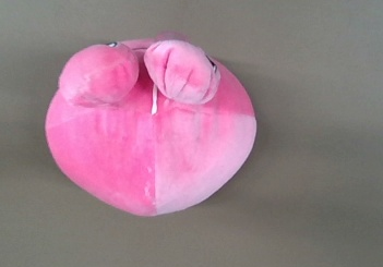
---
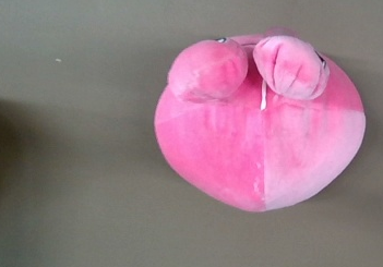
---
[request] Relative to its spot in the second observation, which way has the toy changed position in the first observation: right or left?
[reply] left
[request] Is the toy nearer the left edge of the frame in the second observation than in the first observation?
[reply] no
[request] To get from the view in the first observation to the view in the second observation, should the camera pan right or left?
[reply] left
